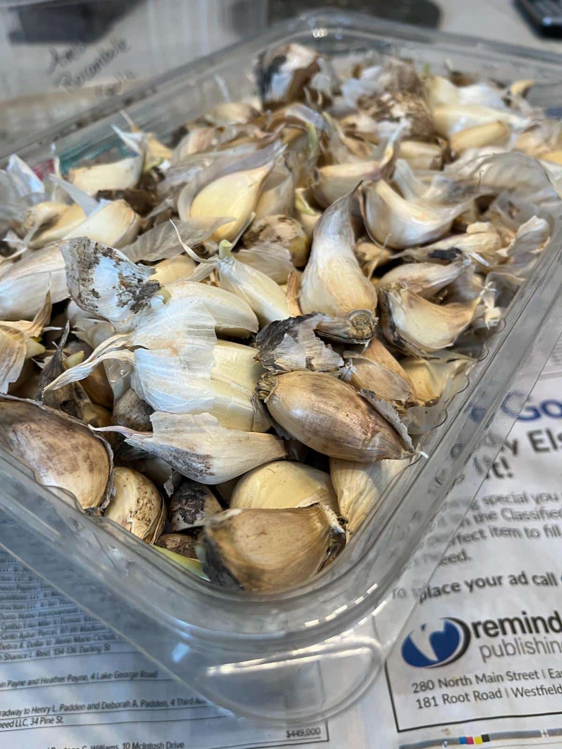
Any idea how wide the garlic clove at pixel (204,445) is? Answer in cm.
1.5
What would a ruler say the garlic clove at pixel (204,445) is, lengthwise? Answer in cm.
4.0
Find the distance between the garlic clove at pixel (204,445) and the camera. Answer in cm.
18.7
